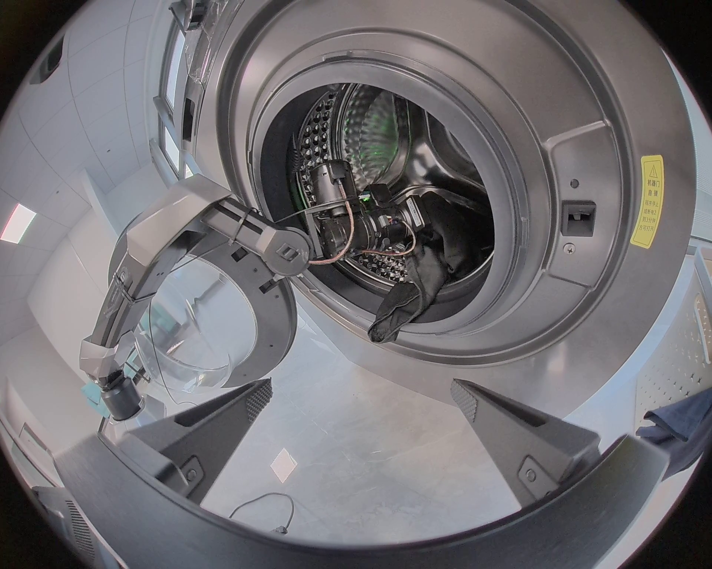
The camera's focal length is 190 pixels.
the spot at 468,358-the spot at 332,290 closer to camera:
the spot at 468,358
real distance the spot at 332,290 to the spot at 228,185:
25.4 cm
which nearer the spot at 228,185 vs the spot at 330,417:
the spot at 228,185
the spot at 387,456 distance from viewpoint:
37.6 cm
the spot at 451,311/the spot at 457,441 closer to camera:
the spot at 451,311
